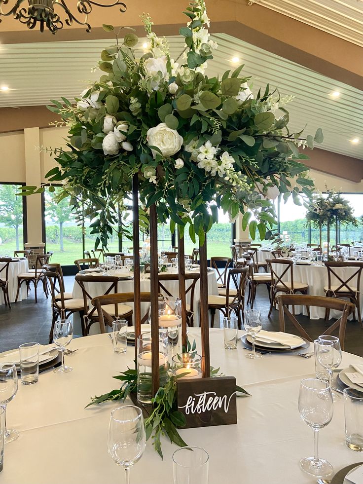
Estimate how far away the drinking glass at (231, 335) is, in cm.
176.8
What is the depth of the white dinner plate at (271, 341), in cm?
174.3
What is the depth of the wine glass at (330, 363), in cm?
138.0
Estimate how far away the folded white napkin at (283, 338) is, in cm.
183.7
